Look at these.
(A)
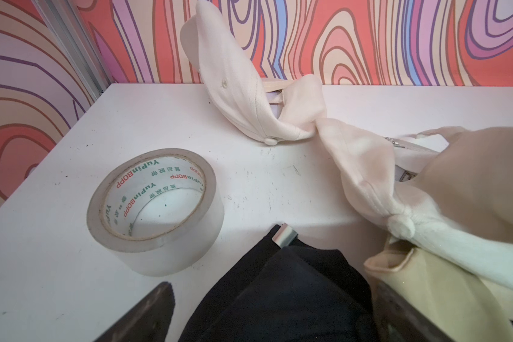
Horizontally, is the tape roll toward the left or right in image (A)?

left

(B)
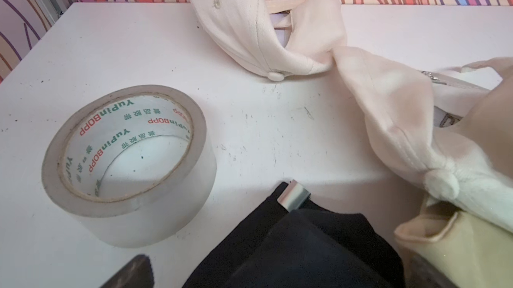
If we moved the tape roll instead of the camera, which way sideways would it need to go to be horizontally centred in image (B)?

right

